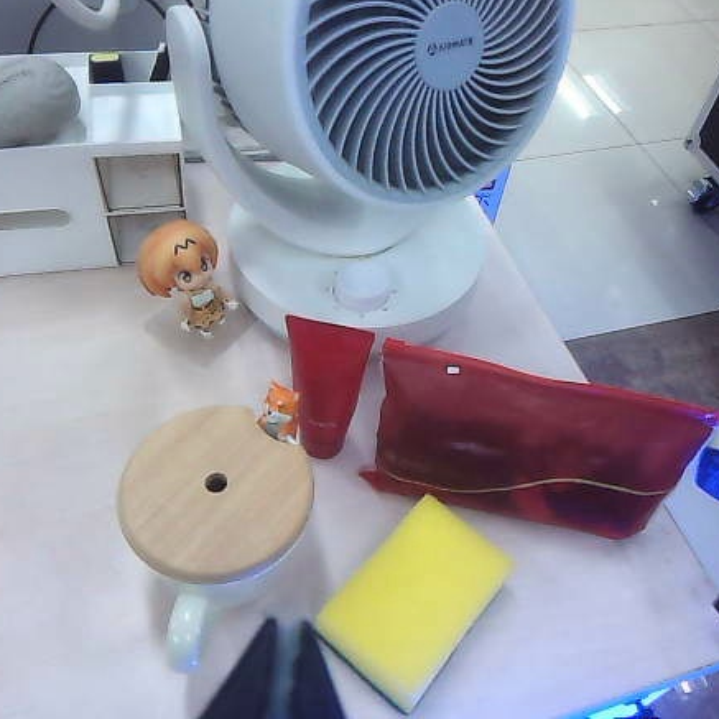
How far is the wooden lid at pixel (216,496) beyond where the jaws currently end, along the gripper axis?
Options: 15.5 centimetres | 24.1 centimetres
24.1 centimetres

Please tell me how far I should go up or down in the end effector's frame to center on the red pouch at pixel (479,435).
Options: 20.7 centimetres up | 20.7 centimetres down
20.7 centimetres down

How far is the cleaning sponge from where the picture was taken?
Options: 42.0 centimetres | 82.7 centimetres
42.0 centimetres

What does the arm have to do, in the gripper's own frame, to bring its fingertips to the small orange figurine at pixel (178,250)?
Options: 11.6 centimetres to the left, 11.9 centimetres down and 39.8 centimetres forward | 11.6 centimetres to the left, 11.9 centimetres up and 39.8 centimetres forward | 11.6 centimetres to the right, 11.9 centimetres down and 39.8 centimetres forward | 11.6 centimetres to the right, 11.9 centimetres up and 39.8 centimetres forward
11.6 centimetres to the left, 11.9 centimetres down and 39.8 centimetres forward

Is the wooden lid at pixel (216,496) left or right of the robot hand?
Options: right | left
left

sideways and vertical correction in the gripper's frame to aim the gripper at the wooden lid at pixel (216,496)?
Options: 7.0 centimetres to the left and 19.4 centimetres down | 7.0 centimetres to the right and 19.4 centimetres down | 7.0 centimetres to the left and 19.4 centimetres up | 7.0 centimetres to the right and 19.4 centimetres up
7.0 centimetres to the left and 19.4 centimetres down

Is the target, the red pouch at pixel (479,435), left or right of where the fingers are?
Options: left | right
right

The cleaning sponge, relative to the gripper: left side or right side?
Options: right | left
right

